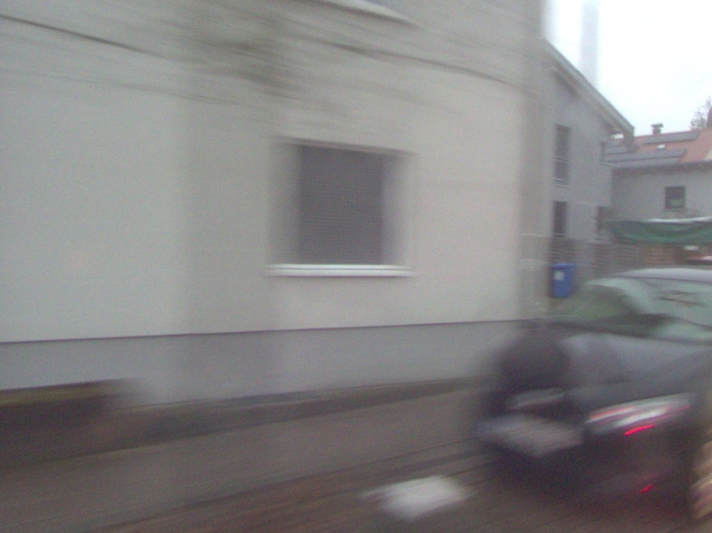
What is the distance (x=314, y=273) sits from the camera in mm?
6529

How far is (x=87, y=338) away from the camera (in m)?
5.66

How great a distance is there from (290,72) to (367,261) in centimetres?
453

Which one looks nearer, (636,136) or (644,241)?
(644,241)

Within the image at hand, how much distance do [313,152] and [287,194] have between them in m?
0.52

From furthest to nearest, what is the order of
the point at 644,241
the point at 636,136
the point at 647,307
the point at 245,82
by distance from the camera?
the point at 636,136, the point at 644,241, the point at 647,307, the point at 245,82

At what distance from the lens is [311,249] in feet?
22.0

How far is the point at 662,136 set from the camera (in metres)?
40.5

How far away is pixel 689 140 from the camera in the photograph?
38.5m

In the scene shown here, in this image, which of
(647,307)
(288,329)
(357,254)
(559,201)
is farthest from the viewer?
(559,201)

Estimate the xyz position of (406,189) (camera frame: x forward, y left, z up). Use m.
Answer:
(7.02, -0.58, 0.84)

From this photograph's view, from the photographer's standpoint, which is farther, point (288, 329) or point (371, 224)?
point (371, 224)

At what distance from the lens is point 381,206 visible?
7.00 m

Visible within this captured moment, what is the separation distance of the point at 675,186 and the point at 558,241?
9822 millimetres

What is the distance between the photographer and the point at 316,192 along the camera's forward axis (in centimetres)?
669

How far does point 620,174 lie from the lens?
28.3 metres

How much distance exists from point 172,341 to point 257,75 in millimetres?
3952

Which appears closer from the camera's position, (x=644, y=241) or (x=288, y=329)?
(x=288, y=329)

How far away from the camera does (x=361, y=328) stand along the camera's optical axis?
677 cm

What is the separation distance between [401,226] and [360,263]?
0.65 meters

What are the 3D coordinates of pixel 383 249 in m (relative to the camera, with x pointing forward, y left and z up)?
(7.03, -0.32, 0.18)

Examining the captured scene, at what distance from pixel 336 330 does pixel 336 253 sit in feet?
2.62

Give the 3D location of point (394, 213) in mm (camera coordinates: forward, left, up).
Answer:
(7050, -445, 588)
